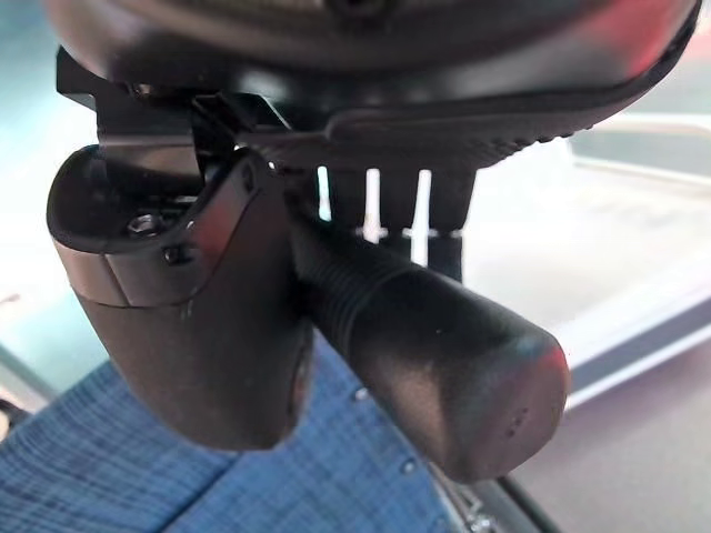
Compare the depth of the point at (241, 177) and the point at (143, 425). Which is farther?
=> the point at (143, 425)
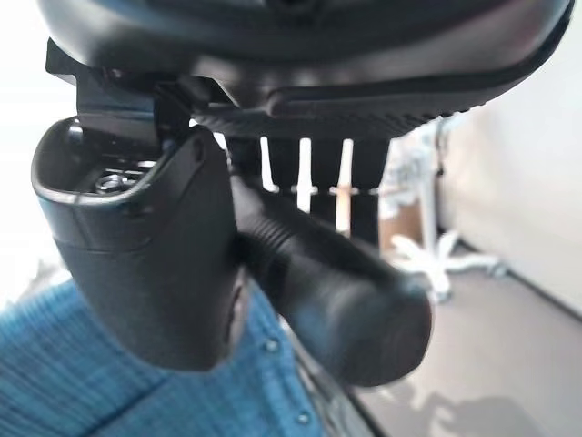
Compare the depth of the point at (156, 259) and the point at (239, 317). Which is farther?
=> the point at (239, 317)
